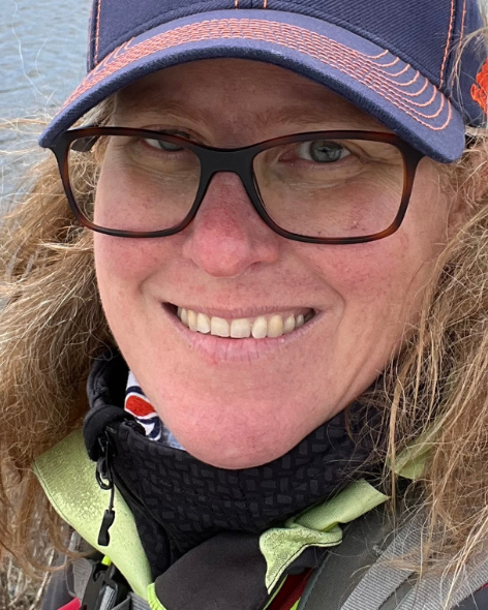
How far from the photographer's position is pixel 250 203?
1465 mm

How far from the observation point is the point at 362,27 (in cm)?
142

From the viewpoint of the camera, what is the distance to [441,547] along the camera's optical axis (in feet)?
4.16

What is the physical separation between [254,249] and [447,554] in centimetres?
44

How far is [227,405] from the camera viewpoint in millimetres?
1501

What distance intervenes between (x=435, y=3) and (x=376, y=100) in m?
0.21

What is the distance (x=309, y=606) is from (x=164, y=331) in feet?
1.42

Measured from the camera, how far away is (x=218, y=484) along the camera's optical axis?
1.48m

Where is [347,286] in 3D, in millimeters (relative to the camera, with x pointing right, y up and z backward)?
(130, 23, -1459)

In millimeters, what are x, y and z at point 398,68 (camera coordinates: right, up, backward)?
(190, 289, -1401)

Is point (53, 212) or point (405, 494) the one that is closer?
point (405, 494)

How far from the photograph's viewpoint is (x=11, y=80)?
1272 centimetres

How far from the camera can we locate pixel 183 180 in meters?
1.52

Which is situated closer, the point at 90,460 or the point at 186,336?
the point at 186,336

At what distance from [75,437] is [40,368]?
0.42ft

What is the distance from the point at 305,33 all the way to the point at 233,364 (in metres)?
0.44

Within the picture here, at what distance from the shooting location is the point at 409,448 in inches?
55.8

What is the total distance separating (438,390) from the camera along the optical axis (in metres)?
1.48

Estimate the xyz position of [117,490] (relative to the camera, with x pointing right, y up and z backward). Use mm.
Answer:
(-179, -261, -1694)

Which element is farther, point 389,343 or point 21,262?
point 21,262

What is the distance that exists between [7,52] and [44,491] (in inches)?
498
